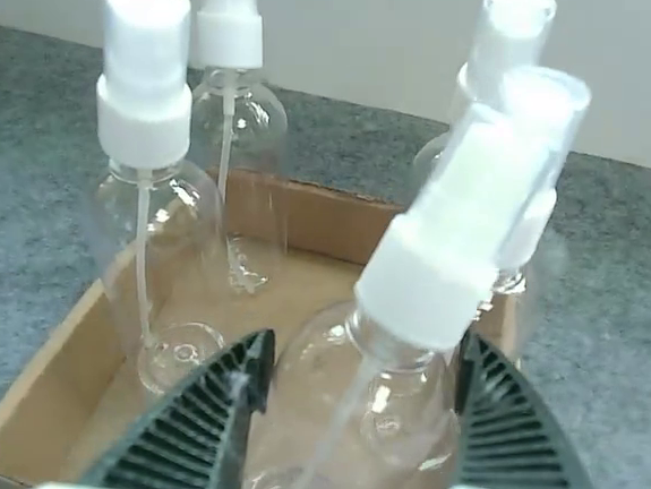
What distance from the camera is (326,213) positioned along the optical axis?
24.3 cm

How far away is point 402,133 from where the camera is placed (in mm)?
355

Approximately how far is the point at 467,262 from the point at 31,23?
18.46 inches

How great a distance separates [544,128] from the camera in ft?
0.321

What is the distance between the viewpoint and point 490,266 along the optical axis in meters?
0.094

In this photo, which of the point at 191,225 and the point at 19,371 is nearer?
the point at 191,225

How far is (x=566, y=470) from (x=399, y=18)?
12.43 inches

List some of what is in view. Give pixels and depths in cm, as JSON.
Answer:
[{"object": "capped bottle", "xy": [370, 417], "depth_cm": 9.8}]

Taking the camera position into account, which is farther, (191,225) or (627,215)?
(627,215)

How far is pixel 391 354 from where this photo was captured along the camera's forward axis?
0.096 m

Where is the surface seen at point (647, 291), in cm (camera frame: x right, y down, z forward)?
(16.5, 2.4, 26.3)

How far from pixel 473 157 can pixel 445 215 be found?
11mm

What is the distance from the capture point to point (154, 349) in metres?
0.212

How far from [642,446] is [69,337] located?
0.218 meters

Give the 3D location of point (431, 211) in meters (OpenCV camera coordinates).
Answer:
(0.019, -0.006, 0.093)

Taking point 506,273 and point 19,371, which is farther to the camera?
point 19,371

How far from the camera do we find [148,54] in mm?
112

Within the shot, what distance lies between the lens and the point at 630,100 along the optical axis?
32.5 cm
